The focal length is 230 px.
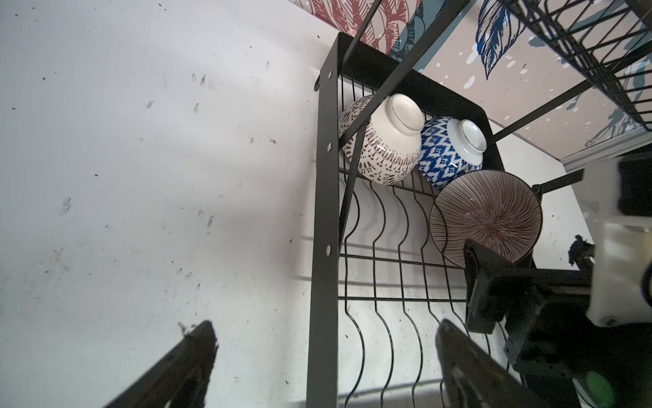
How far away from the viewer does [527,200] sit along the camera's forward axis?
0.270 meters

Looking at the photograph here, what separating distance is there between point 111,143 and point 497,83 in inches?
26.83

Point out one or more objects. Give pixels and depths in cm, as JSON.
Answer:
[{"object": "dotted white bowl", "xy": [383, 148], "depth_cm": 25.0}, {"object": "striped bowl", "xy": [486, 215], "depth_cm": 30.4}]

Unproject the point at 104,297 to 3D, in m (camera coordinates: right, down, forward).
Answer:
(-0.159, 0.066, 0.164)

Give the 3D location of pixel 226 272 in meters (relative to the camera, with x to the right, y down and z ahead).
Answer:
(-0.087, 0.061, 0.202)

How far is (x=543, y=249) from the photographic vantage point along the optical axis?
17.45 inches

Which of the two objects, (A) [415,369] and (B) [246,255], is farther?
(A) [415,369]

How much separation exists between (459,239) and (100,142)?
1.323ft

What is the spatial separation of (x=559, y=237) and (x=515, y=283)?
49.4cm

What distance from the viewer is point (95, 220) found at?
0.580 feet

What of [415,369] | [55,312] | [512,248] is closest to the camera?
[55,312]

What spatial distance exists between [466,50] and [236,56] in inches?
17.56

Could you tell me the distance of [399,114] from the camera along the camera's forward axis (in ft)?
0.816

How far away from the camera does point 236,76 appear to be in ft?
0.913

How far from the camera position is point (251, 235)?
22.2 centimetres

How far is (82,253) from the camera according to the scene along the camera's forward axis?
167 mm

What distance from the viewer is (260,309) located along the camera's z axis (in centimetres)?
20.3

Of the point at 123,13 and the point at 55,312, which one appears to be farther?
the point at 123,13
